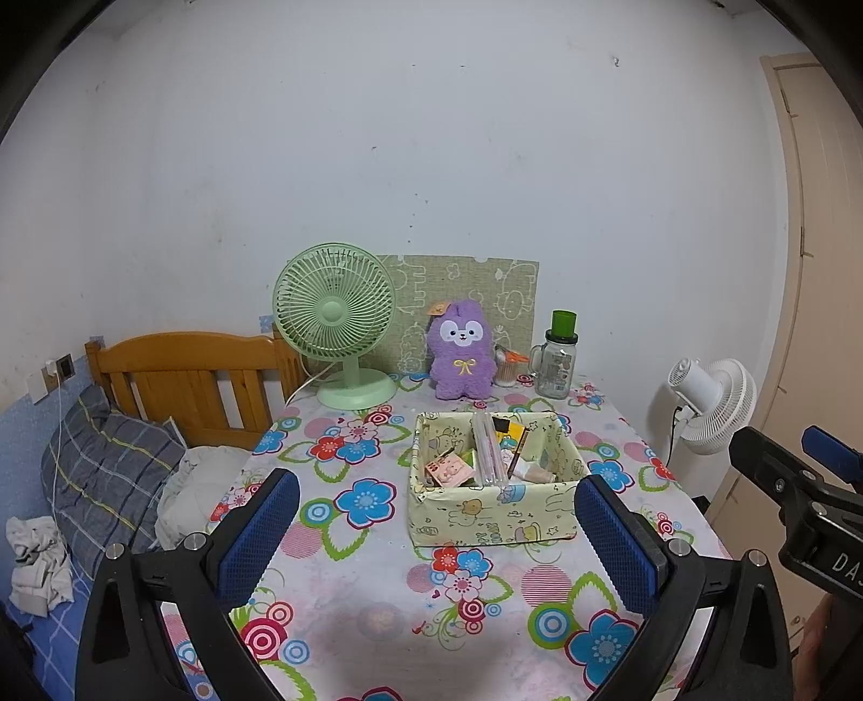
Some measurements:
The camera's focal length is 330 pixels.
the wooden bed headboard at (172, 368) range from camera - 75.6 cm
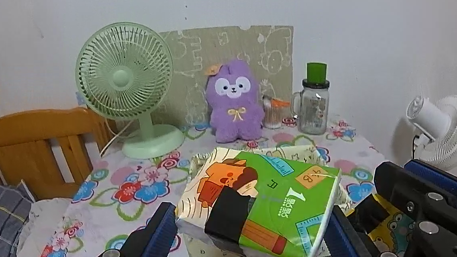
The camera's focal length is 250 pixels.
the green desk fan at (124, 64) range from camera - 42.6 cm
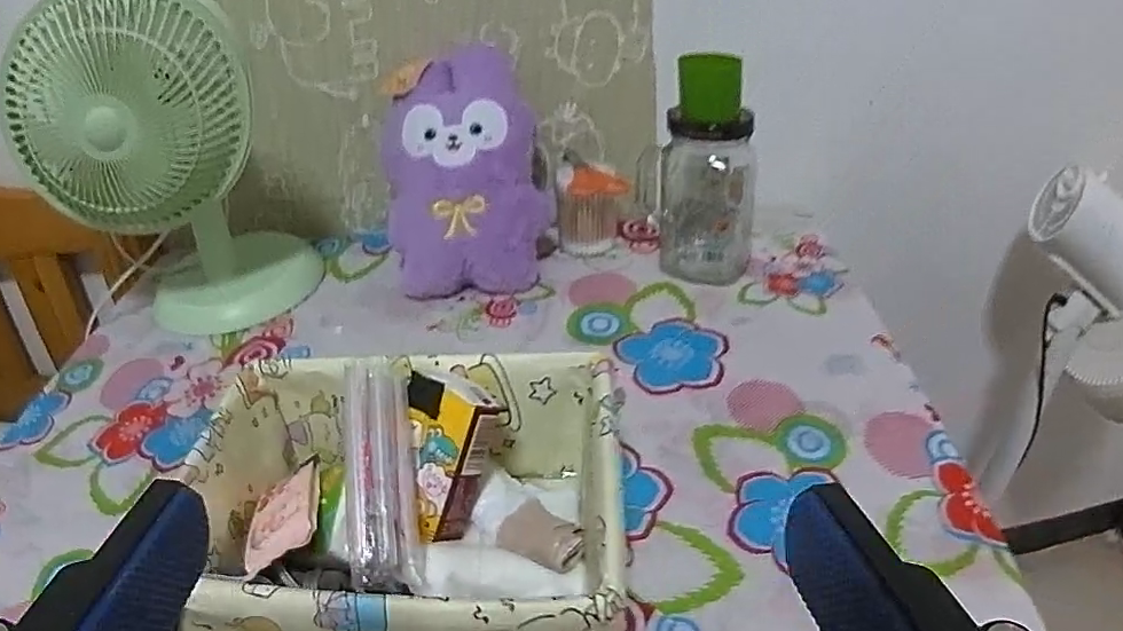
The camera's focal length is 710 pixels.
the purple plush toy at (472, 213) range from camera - 57.3 cm
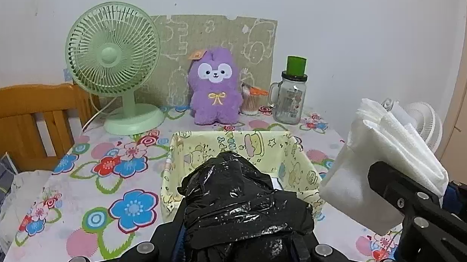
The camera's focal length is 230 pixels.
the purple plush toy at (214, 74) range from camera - 59.1 cm
